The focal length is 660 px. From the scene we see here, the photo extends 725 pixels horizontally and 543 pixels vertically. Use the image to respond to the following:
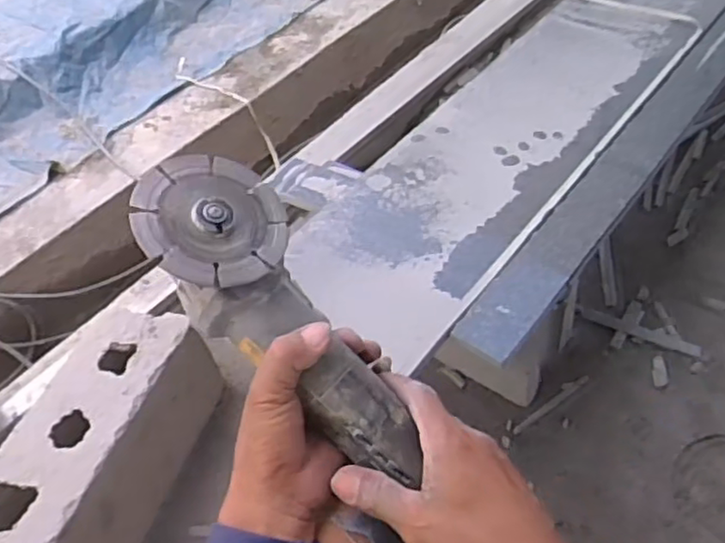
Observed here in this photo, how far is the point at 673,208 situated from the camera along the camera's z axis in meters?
1.183

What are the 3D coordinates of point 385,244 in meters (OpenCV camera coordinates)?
(0.031, -0.036, 0.885)

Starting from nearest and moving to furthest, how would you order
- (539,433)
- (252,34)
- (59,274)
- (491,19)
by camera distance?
1. (539,433)
2. (59,274)
3. (491,19)
4. (252,34)

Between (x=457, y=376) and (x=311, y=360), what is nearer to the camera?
(x=311, y=360)

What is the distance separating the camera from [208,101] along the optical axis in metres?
1.626

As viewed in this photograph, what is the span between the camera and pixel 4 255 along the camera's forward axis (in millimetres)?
1361

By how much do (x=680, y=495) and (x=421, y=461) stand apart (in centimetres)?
61.5

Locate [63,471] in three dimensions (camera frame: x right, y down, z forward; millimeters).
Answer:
(-355, 237, 813)

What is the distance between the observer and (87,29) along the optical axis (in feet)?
5.549

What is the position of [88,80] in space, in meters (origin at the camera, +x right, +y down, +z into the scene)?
(-0.698, -0.491, 1.685)

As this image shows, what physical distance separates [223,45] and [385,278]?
46.96 inches

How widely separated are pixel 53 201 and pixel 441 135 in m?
0.892

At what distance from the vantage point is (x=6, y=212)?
143.3cm

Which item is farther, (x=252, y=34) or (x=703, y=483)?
(x=252, y=34)

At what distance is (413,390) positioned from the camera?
1.545 feet

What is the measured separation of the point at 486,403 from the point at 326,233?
1.137 ft

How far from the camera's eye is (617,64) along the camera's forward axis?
3.645ft

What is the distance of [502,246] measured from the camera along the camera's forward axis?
2.814 feet

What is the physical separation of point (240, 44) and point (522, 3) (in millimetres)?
754

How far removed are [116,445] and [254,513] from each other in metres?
0.468

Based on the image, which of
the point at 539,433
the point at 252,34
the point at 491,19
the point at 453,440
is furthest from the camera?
the point at 252,34

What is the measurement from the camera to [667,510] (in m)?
0.875

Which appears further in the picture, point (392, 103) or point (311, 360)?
point (392, 103)
